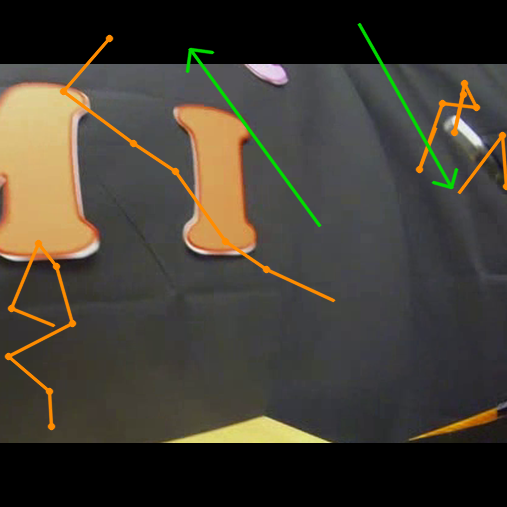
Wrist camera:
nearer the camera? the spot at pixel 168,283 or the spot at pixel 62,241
spot at pixel 62,241
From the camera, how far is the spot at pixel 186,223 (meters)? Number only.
0.638
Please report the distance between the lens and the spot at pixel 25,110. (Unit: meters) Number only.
0.475
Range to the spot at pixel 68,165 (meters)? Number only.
0.503
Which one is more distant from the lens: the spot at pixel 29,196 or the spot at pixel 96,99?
spot at pixel 96,99
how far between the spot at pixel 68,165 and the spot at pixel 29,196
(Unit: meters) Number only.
0.081
